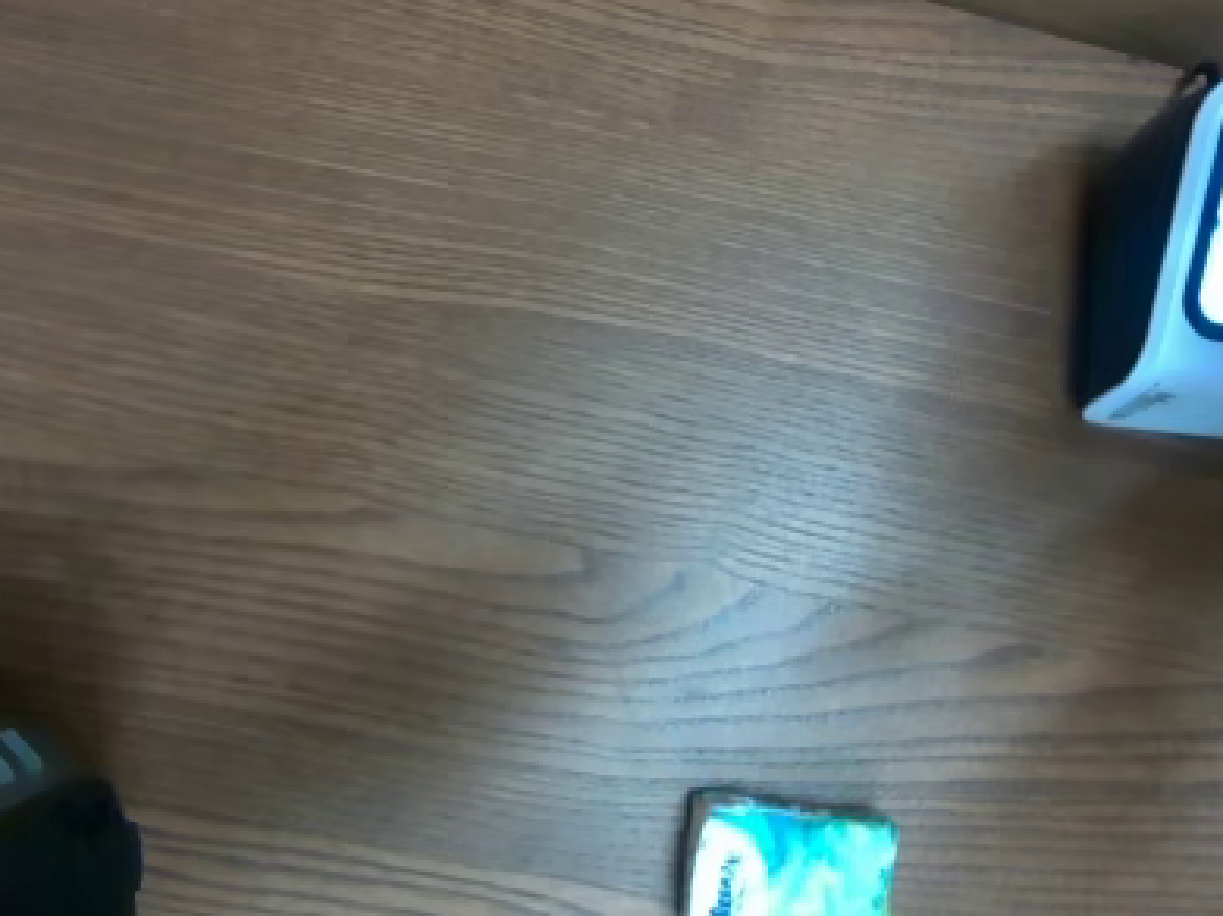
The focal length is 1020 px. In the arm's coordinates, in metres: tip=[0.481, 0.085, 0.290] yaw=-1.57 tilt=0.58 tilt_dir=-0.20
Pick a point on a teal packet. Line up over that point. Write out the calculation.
Teal packet: pixel (785, 864)
Going straight down, the gripper lands at: (549, 652)
Error right in the picture ≈ 0.085 m
Error up in the picture ≈ -0.073 m
Picture right, in the arm's axes = (cos(yaw), sin(yaw)) = (cos(-1.57), sin(-1.57)) = (0.001, -1.000)
Picture up, in the arm's axes = (-sin(yaw), cos(yaw)) = (1.000, 0.001)
Move = error right × picture right + error up × picture up = 0.085 × (0.001, -1.000) + (-0.073) × (1.000, 0.001) = (-0.073, -0.085) m
Target = tip + move = (0.481, 0.085) + (-0.073, -0.085) = (0.408, 0.000) m
Distance to move = √((-0.073)² + (-0.085)²) = 0.112 m
Already lined up (within 0.02 m)? 0.112 ≥ 0.02, so no
